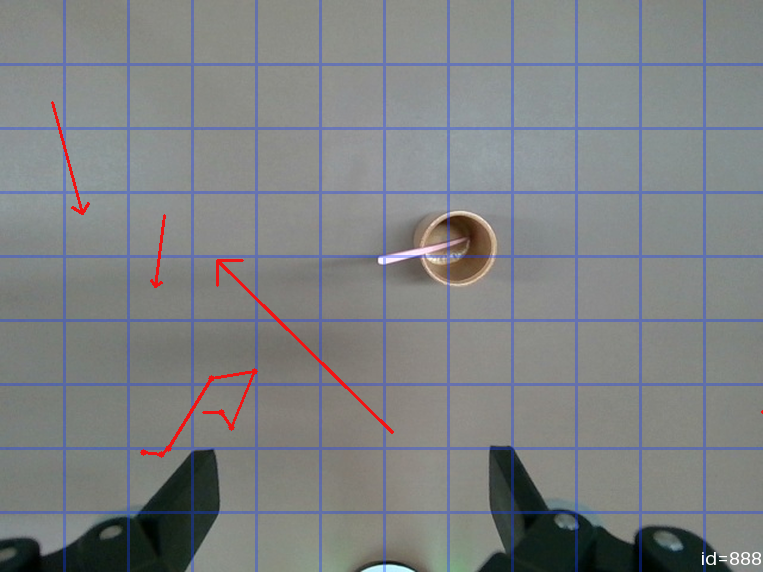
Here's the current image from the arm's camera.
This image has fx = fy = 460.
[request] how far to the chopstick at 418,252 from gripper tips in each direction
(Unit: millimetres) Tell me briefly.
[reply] Estimate: 54 millimeters to the right, 57 millimeters up and 390 millimeters forward.
